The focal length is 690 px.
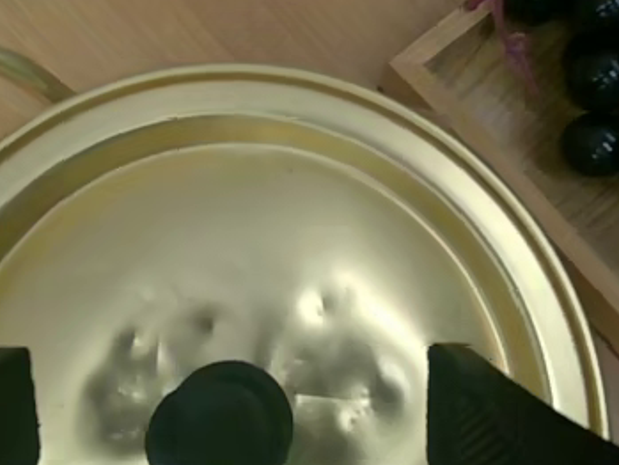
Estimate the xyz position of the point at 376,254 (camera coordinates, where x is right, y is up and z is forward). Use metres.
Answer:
(0.016, -0.005, 0.164)

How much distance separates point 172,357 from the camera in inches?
6.08

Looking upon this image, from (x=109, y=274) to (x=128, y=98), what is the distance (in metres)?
0.042

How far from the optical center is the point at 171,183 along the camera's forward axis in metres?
0.167

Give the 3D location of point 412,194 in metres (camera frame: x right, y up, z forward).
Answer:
(0.025, 0.009, 0.166)

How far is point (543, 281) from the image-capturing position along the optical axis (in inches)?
6.35

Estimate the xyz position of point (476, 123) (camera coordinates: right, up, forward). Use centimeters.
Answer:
(5.3, 3.5, 21.9)

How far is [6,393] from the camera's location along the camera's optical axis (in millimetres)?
105

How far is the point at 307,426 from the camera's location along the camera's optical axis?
151 mm

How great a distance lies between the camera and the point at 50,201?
162mm

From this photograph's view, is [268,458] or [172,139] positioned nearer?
[268,458]

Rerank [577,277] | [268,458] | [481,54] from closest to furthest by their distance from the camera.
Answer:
[268,458], [577,277], [481,54]

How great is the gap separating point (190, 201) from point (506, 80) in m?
0.127

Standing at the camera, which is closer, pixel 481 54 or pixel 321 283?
pixel 321 283

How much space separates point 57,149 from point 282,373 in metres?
0.074

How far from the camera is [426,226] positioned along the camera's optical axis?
166 mm

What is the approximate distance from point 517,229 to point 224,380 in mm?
77

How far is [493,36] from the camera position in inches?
9.38

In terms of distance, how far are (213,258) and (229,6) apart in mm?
125

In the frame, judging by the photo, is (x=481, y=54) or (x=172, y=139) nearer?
(x=172, y=139)

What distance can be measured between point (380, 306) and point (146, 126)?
2.74 inches

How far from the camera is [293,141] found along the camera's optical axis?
16.7 centimetres

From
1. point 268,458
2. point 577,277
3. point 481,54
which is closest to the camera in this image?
point 268,458
